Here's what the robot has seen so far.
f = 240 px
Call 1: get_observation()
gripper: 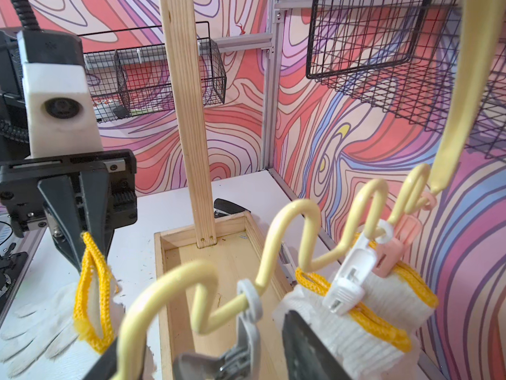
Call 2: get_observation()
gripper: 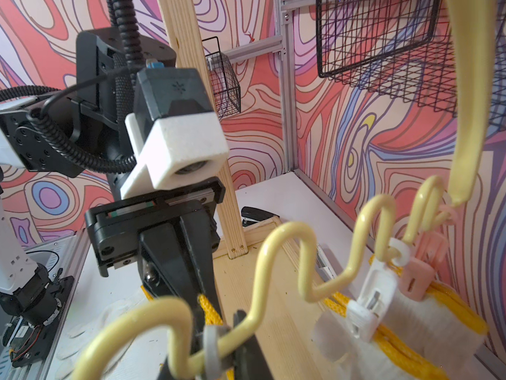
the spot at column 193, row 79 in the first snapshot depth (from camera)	367 millimeters
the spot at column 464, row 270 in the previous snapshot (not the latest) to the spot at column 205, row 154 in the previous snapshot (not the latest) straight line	420 millimeters
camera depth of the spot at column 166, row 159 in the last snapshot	99 millimeters
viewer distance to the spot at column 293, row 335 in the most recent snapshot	432 millimeters
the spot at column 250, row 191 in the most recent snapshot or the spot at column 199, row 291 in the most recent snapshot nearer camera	The spot at column 199, row 291 in the most recent snapshot
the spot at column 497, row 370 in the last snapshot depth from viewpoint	396 millimeters
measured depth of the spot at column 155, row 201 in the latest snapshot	162 millimeters
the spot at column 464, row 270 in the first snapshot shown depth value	380 millimeters
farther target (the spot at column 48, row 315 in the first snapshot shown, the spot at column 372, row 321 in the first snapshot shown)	The spot at column 48, row 315 in the first snapshot shown
